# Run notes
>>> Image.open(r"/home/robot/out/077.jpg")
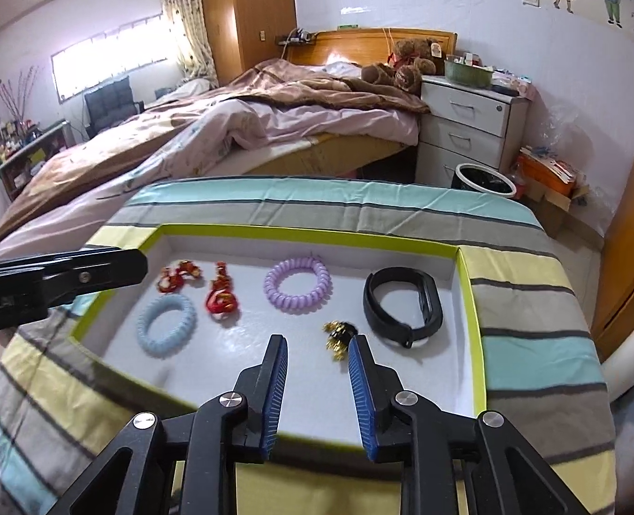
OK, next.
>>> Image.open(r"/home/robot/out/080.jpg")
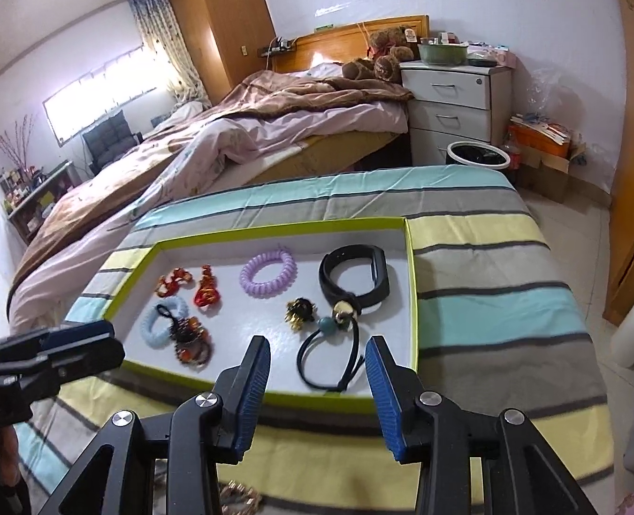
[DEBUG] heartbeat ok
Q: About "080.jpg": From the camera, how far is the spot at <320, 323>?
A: Approx. 7.7 in.
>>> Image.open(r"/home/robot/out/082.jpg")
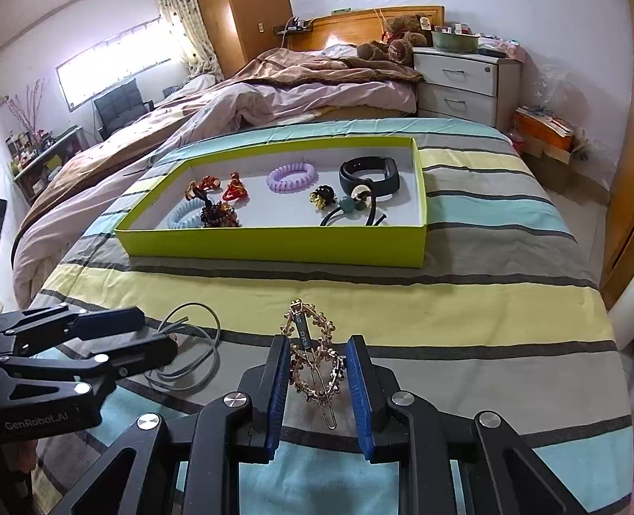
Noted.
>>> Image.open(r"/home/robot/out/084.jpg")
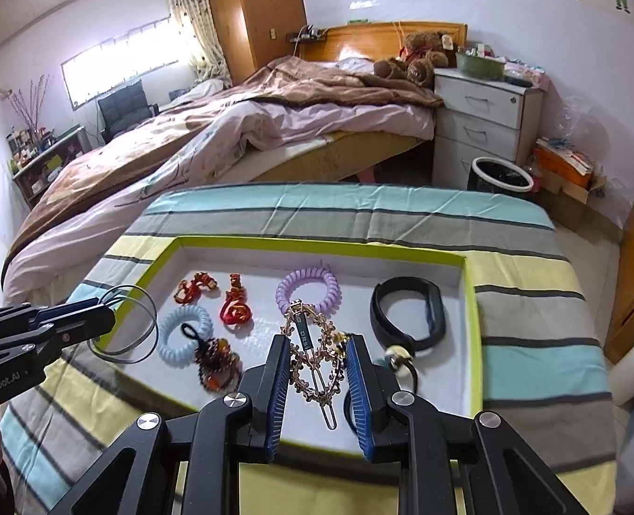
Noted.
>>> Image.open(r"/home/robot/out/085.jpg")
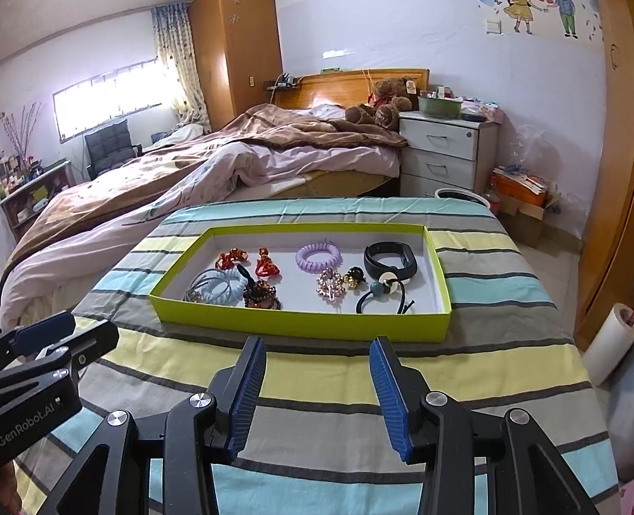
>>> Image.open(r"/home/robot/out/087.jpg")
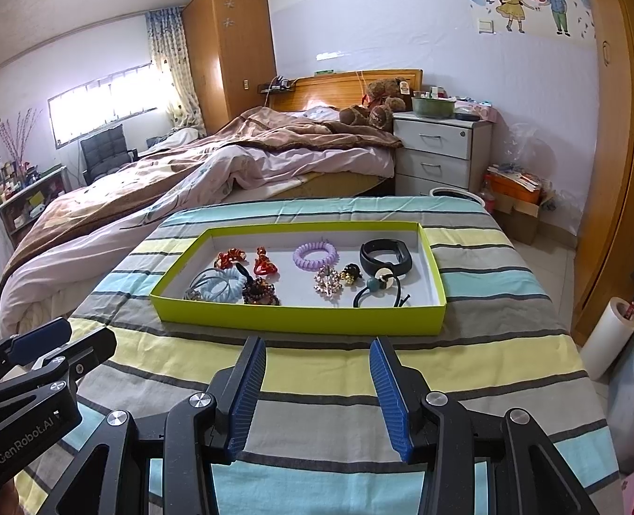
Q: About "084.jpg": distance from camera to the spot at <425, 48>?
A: Approx. 40.9 in.
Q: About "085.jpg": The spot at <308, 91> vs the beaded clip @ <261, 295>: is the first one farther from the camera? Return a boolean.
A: True
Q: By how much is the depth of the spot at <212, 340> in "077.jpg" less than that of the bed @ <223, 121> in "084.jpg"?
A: 19.4 in.
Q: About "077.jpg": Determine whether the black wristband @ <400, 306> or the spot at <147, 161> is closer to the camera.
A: The black wristband @ <400, 306>.
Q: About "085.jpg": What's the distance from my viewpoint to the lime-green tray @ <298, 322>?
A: Approx. 8.9 in.
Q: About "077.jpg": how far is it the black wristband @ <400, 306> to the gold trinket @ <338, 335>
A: Approx. 2.3 in.
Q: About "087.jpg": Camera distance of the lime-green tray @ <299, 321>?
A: Approx. 9.2 in.
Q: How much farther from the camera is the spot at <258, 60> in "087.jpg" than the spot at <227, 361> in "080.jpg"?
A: 76.1 in.
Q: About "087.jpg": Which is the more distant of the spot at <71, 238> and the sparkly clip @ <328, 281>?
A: The spot at <71, 238>.
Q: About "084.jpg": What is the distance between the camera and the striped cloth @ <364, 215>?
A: Approx. 12.2 in.
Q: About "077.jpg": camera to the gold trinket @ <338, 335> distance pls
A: Approx. 6.9 in.
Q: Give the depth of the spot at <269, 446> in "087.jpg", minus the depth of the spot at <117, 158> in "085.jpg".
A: -73.9 in.
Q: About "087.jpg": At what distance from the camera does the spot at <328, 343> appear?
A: Approx. 9.2 in.
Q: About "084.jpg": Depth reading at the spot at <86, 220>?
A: Approx. 21.4 in.
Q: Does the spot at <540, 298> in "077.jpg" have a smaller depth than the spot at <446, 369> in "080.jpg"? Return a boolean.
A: False
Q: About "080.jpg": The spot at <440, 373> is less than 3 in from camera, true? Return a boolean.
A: False
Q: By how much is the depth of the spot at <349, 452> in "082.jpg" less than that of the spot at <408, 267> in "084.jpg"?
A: 4.5 in.
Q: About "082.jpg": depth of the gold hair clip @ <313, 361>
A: Approx. 5.1 in.
